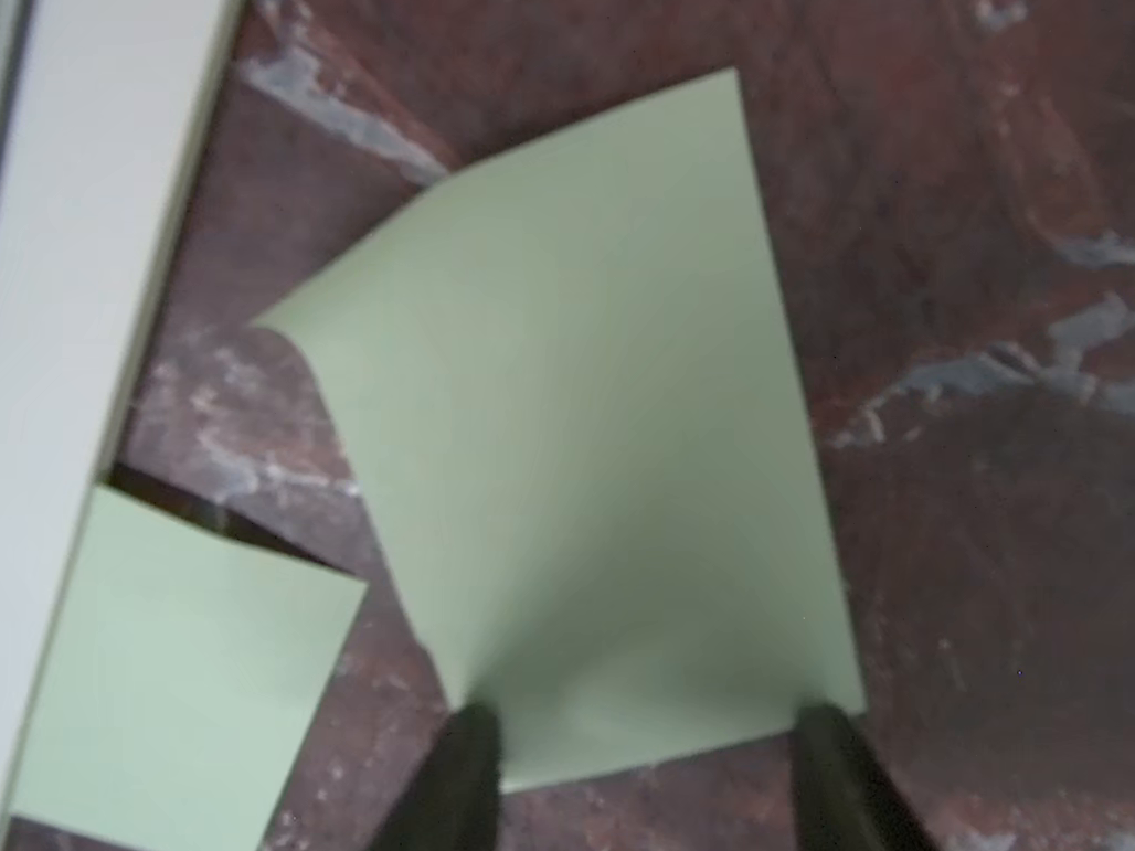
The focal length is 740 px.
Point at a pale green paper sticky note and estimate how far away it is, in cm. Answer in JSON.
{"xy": [542, 341], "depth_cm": 8.0}
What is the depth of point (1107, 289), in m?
0.080
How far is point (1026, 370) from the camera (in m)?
0.083
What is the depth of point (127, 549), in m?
0.088
